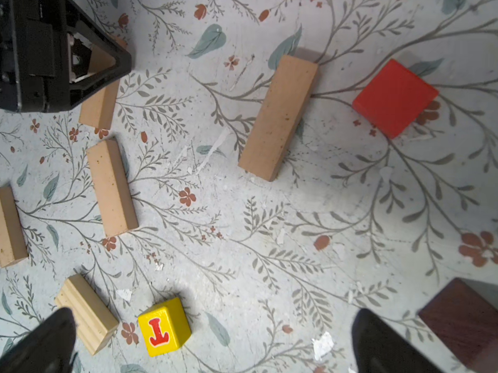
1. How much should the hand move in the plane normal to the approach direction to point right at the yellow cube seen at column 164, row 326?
3.5 cm to the left; 10.3 cm down
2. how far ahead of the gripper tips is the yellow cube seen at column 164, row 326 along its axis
7.1 cm
